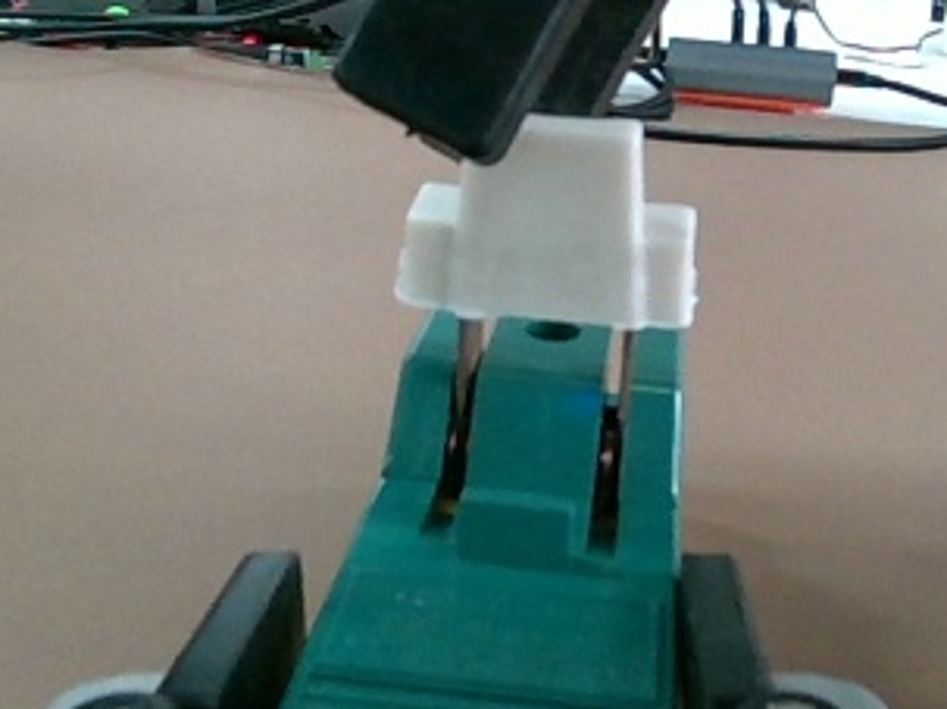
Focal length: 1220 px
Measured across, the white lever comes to 3.0 cm.
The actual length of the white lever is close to 4.2 cm.
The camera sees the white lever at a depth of 17.2 cm.
